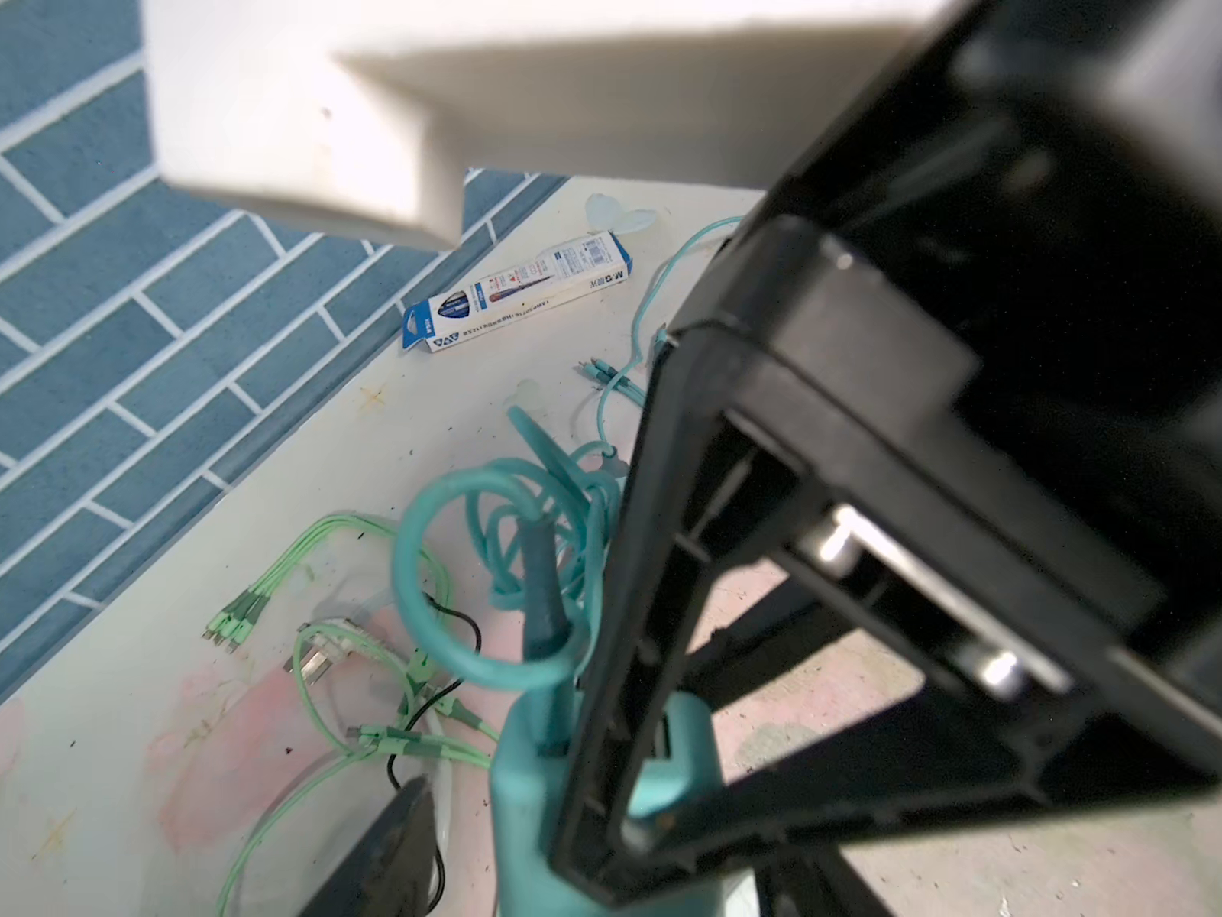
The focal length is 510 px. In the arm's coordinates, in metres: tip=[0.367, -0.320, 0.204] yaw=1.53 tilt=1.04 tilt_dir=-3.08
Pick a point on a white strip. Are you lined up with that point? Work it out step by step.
White strip: pixel (7, 170)
Spot straight below the gripper: (581, 799)
Error right in the image: about -0.307 m
Error up in the image: about 0.283 m
Image right, in the arm's axes = (cos(yaw), sin(yaw)) = (cos(1.53), sin(1.53)) = (0.041, 0.999)
Image up, in the arm's axes = (-sin(yaw), cos(yaw)) = (-0.999, 0.041)
Move = error right * image right + error up * image up = -0.307 * (0.041, 0.999) + 0.283 * (-0.999, 0.041) = (-0.295, -0.295) m
Target = tip + move = (0.367, -0.320) + (-0.295, -0.295) = (0.072, -0.615) m
Length of the move = sqrt((-0.295)^2 + (-0.295)^2) = 0.417 m
Lined up (within 0.02 m)? 0.417 >= 0.02, so no
